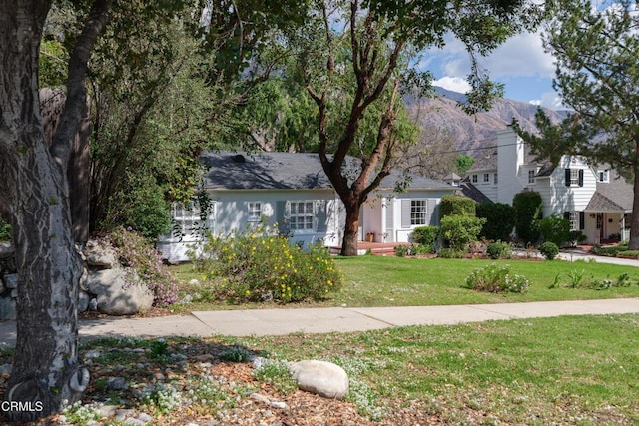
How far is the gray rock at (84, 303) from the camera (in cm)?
873.4
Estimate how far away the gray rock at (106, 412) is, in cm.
418.4
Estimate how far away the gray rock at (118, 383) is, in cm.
468.2
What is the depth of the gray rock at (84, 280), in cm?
885.9
